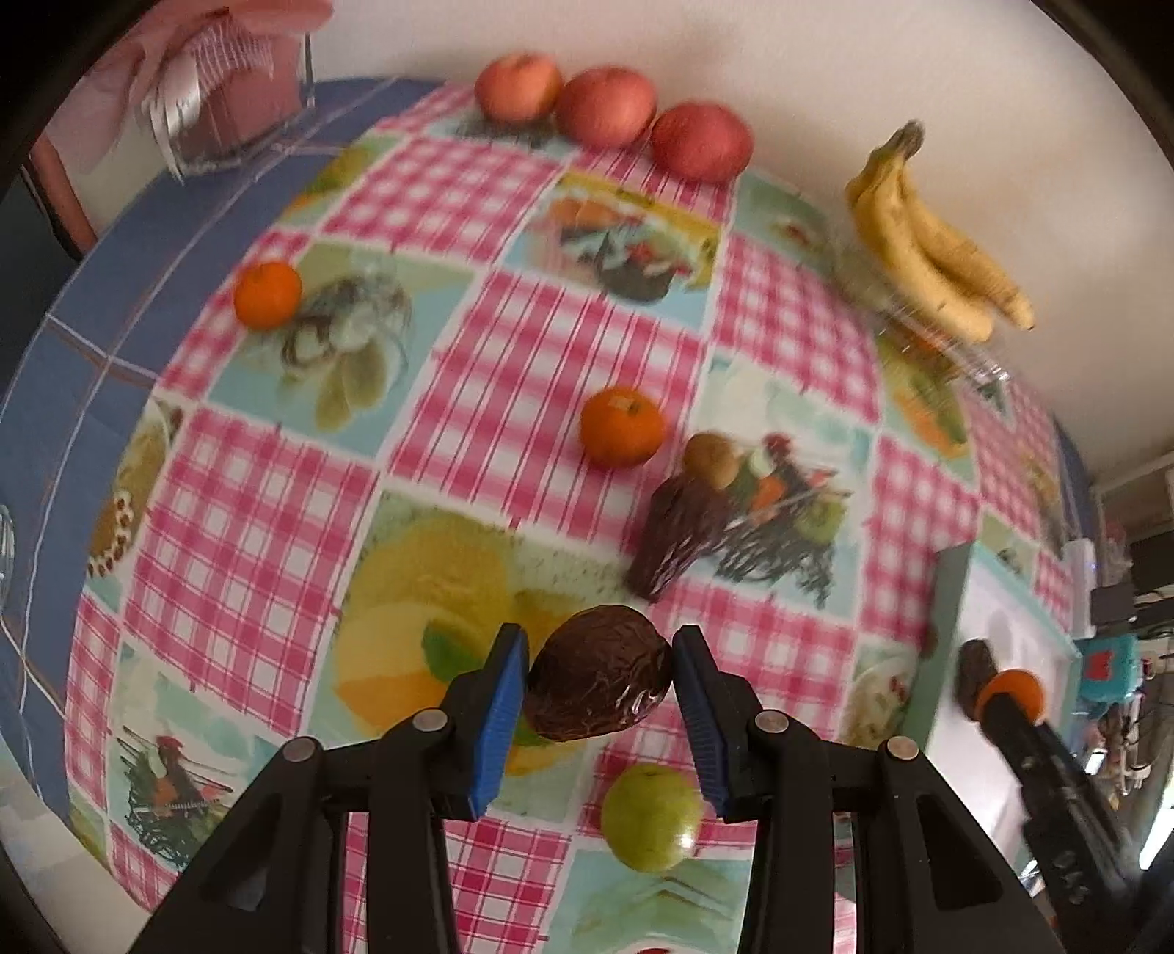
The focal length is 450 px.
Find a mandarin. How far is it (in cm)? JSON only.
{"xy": [622, 426], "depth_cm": 17.7}
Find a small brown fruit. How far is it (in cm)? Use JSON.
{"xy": [710, 459], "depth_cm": 18.9}
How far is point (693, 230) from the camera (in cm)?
25.2
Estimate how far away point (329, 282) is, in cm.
19.3
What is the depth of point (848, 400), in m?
0.240
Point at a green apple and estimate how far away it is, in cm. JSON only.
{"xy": [651, 815], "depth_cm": 13.8}
